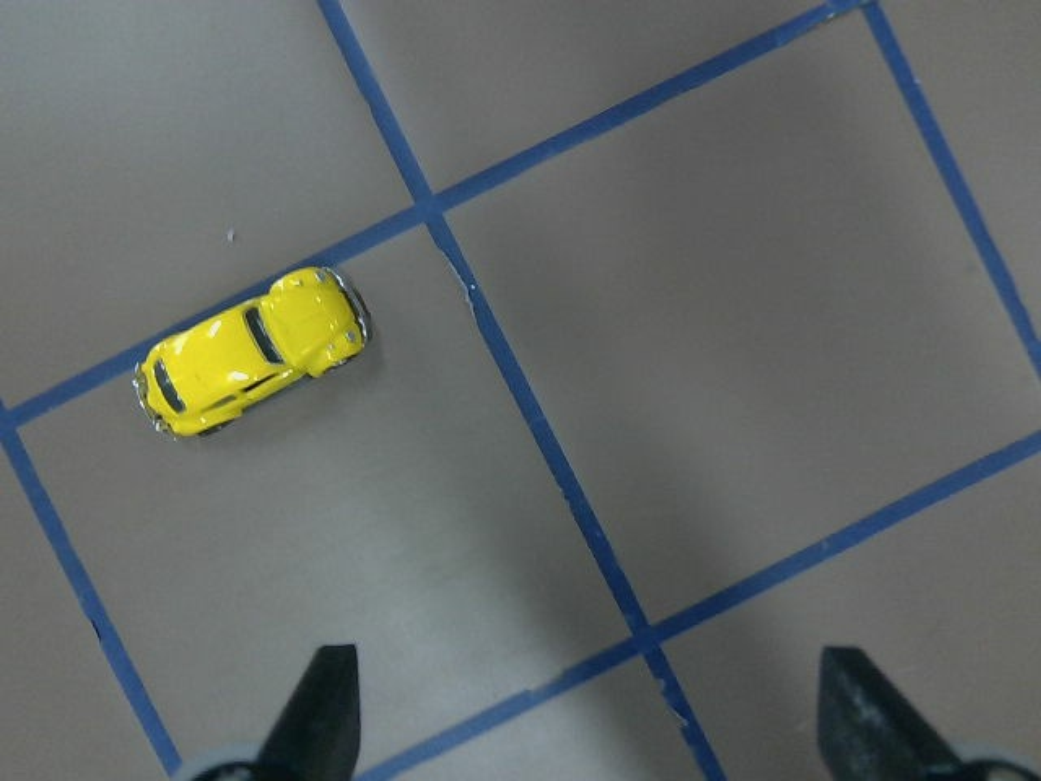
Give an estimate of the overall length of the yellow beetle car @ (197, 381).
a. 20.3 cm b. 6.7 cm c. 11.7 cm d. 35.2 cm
c.
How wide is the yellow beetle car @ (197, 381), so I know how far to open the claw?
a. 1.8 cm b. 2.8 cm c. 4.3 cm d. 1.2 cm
c.
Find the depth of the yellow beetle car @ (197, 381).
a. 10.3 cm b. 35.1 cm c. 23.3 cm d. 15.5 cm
b.
